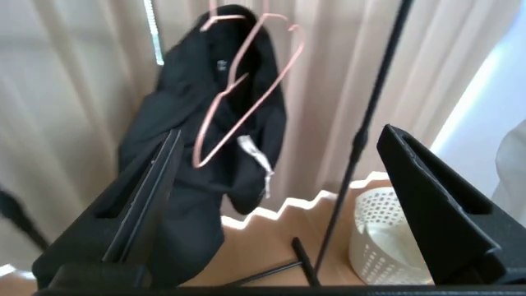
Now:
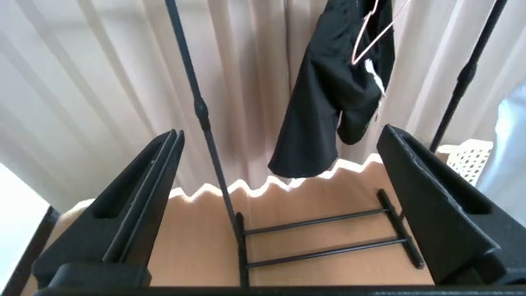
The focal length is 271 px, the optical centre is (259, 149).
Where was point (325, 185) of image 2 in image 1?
[239, 237]
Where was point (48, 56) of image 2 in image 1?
out of view
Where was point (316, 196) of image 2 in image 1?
[227, 252]
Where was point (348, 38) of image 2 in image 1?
[193, 126]
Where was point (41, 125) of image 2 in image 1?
out of view
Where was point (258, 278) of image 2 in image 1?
out of view
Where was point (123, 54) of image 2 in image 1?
out of view
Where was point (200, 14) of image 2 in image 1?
[36, 57]
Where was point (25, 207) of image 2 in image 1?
out of view
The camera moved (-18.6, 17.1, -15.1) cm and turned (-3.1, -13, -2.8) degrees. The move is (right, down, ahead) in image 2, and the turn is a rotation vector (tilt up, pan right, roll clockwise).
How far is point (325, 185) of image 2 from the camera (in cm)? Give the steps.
In image 1: (239, 237)
Lens distortion: small
With the camera's turn undone = (239, 237) rotated by (3.1, 13, 2.8) degrees = (297, 222)
Shift in y = 222 - 185 = 37 px
Pixels from centre = 222 - 149 = 73 px
Depth = (focal length · move down - pixels from centre · move ahead) / shift = (271 · 17.1 - 73 · (-15.1)) / 37 = (4634.1 - (-1102.3)) / 37 = 5736.4 / 37 = 155.0 cm
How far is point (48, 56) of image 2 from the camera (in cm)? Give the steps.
In image 1: out of view, so can't triangulate
Estimated depth ≈ 97.2 cm
